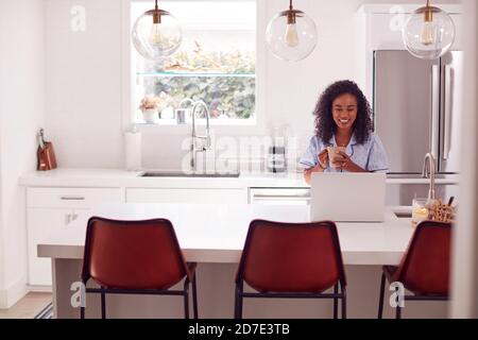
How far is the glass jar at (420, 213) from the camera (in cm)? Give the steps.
Endpoints: (416, 198), (415, 225)
Physical span ≈ 12.7 cm
Span in the image = √((416 − 415)² + (225 − 198)²) = 27 px
Focal length ≈ 620 px
Distance from the camera = focal length × physical span ÷ span in the image = 620 × 12.7 ÷ 27 = 291.6 cm
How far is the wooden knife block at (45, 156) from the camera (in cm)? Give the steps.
Endpoints: (47, 141), (47, 170)
Physical span ≈ 23.6 cm
Span in the image = 170 − 141 = 29 px
Distance from the camera = focal length × physical span ÷ span in the image = 620 × 23.6 ÷ 29 = 504.6 cm
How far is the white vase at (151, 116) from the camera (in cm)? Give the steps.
Endpoints: (142, 116), (158, 116)
Physical span ≈ 13.2 cm
Span in the image = 158 − 142 = 16 px
Distance from the camera = focal length × physical span ÷ span in the image = 620 × 13.2 ÷ 16 = 511.5 cm
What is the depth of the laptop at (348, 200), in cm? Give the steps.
Endpoints: (310, 197), (386, 197)
Physical span ≈ 34.4 cm
Span in the image = 386 − 310 = 76 px
Distance from the camera = focal length × physical span ÷ span in the image = 620 × 34.4 ÷ 76 = 280.6 cm
